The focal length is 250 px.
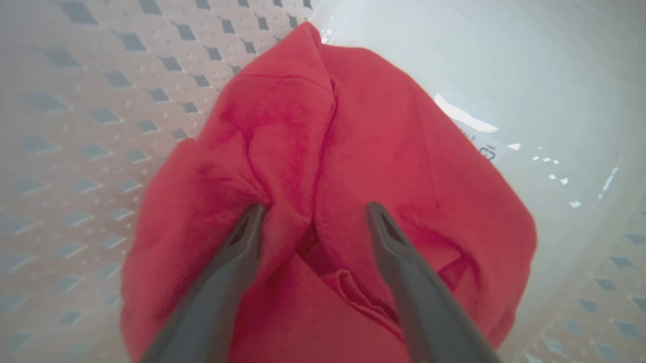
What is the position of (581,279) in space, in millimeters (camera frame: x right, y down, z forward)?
(114, 43, 104)

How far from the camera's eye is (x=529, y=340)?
0.109 meters

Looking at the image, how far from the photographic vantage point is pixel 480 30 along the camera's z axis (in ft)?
0.473

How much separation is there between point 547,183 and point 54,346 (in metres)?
0.238

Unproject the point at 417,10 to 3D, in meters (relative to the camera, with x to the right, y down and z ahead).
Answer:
(0.056, -0.102, 0.150)

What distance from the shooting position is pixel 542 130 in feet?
0.445

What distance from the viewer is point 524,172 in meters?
0.136

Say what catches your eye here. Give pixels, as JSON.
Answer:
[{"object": "clothing", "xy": [362, 124]}, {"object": "basket", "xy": [82, 107]}]

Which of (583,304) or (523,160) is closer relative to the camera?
(583,304)

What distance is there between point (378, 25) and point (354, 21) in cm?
1.5

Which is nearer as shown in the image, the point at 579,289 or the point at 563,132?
the point at 579,289

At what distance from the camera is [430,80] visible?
0.153m

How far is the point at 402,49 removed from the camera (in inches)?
6.12

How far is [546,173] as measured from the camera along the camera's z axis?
13.1 cm

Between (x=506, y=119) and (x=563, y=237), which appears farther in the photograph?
(x=506, y=119)

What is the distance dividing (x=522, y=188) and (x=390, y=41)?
0.374 ft

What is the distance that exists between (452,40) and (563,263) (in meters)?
0.133

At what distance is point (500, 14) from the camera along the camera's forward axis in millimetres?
135
